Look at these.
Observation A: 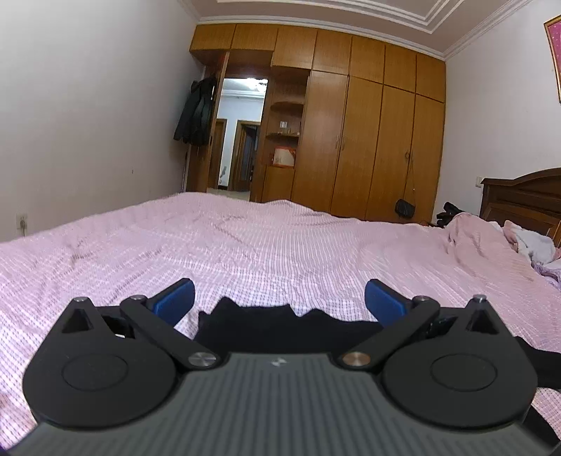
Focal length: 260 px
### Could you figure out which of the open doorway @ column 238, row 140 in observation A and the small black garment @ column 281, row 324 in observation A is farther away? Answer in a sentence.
The open doorway, it's more distant.

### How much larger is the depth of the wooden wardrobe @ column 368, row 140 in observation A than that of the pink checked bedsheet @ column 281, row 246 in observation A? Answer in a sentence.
It's 2.40 metres deeper.

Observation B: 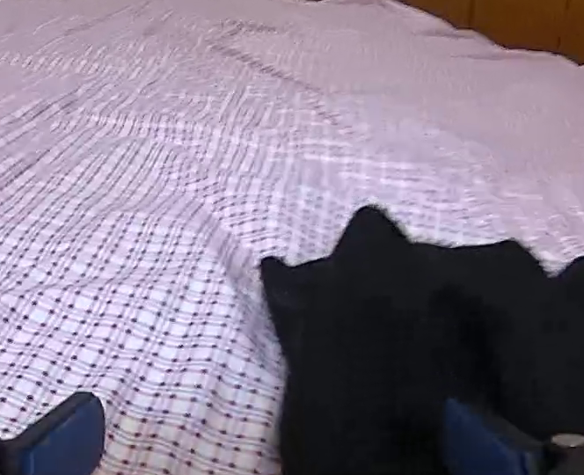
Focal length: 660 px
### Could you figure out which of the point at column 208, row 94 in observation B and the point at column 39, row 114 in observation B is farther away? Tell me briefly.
The point at column 208, row 94 in observation B.

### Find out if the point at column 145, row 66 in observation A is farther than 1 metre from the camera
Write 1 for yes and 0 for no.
1

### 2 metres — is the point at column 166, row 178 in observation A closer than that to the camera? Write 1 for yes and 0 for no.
0

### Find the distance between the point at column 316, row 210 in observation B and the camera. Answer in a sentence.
That's 0.39 metres.

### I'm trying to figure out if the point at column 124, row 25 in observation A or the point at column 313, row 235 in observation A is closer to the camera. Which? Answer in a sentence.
The point at column 313, row 235 in observation A is nearer.

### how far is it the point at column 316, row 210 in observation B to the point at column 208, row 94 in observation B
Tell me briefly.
About 0.23 metres, straight-line.

